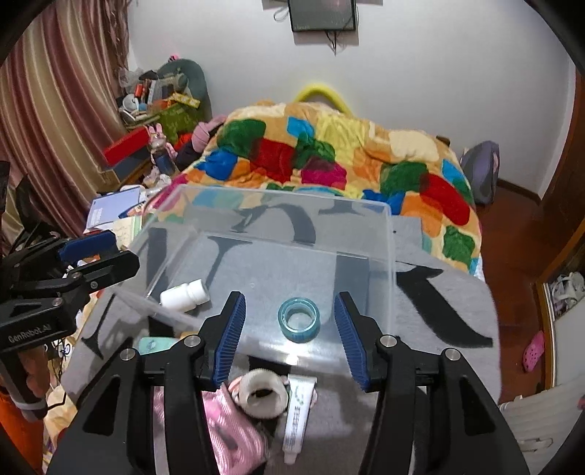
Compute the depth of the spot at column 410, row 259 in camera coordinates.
It's roughly 10.7 inches from the lens.

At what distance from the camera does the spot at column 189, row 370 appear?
The camera is 2.4 inches from the spot at column 189, row 370.

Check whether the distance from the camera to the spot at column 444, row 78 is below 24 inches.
no

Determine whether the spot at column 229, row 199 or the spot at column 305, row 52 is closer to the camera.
Should be the spot at column 229, row 199.

